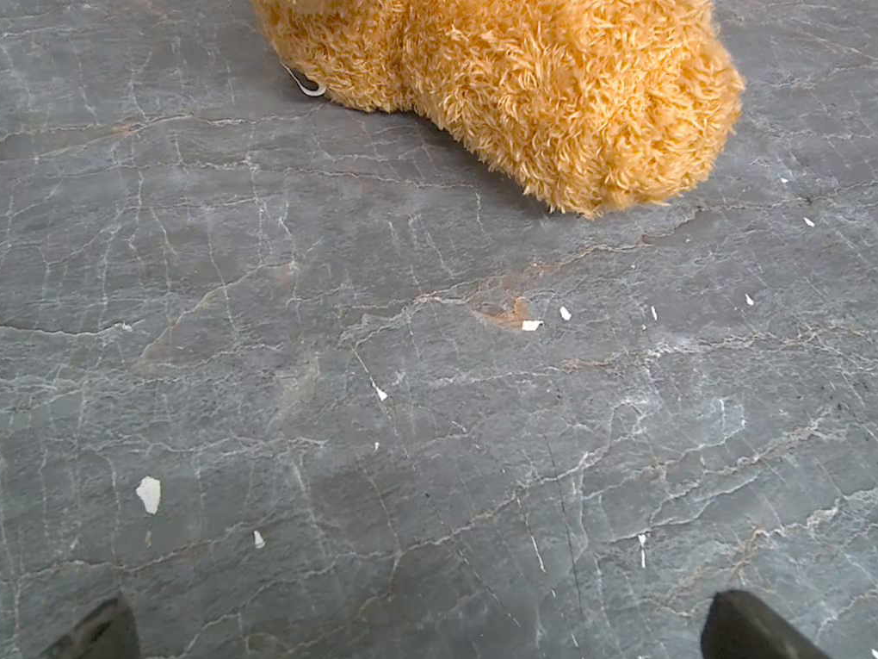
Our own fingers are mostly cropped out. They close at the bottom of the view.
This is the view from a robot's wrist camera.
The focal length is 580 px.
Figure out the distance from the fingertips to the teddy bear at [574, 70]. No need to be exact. 15 cm
